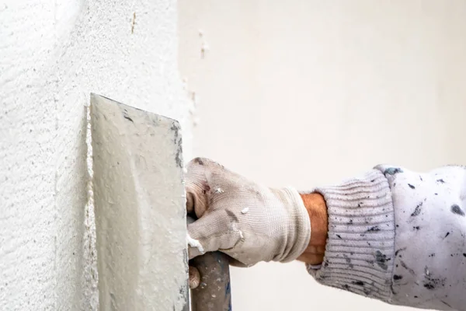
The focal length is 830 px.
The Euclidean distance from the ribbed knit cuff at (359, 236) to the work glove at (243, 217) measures 11.5 centimeters.
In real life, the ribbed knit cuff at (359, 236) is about 10.6 centimeters long.
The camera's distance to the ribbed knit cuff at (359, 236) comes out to 74.4 centimeters.
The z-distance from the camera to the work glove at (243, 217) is 70.1 centimeters.
